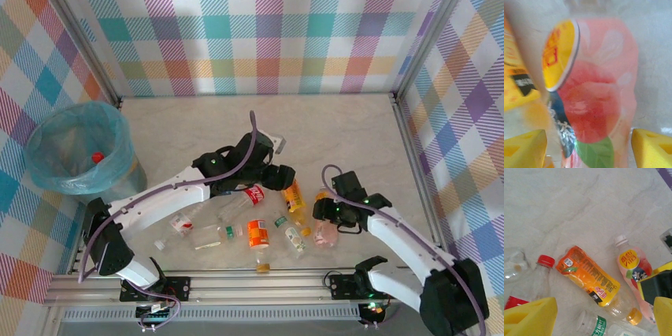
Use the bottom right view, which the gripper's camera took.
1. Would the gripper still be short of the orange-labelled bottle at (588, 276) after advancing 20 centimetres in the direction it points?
no
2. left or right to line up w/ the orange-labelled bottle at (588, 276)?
left
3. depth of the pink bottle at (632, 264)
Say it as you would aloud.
twenty-nine centimetres
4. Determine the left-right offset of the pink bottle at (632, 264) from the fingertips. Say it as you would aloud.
right six centimetres
